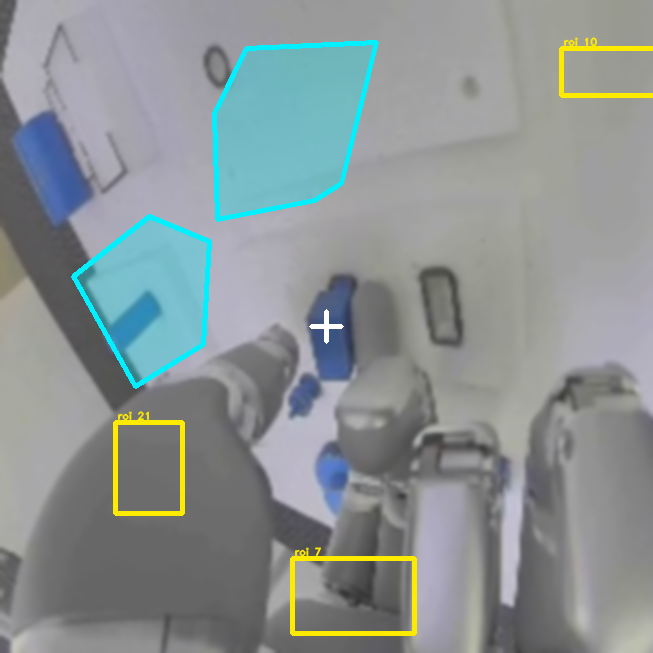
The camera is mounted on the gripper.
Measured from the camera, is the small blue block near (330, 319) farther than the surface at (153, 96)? nope
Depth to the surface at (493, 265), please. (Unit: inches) 3.9 inches
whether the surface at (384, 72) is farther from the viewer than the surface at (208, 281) nope
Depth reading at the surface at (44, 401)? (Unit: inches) 47.4 inches
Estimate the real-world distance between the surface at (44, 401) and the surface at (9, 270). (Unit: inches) 17.4 inches
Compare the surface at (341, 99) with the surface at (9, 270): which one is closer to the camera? the surface at (341, 99)
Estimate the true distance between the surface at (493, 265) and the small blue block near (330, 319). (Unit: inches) 2.0 inches
